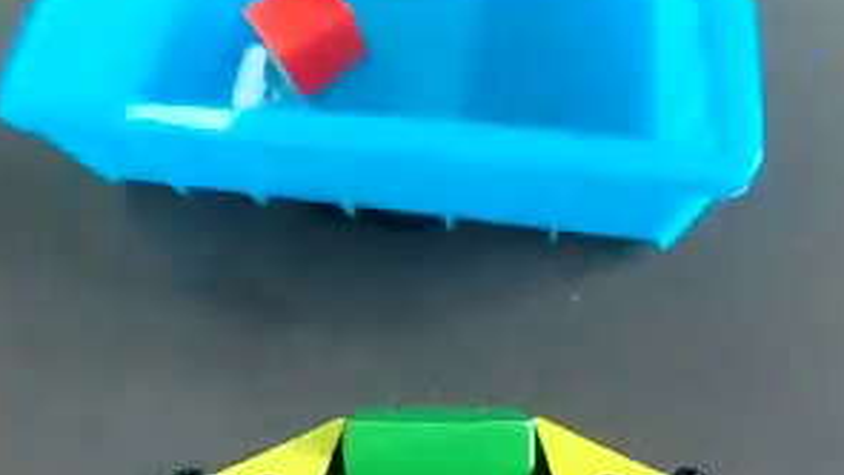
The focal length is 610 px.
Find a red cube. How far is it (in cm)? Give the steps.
Location: (304, 24)
Edges: (273, 54), (345, 6)
Span in pixels = sqrt((345 - 273)**2 + (54 - 6)**2) = 87 px
Physical span ~ 3.0 cm
Depth = focal length * physical span / span in pixels = 610 * 3.0 / 87 = 21.0 cm
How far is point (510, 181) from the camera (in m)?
0.160
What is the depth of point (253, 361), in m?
0.197
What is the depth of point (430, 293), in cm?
20.0
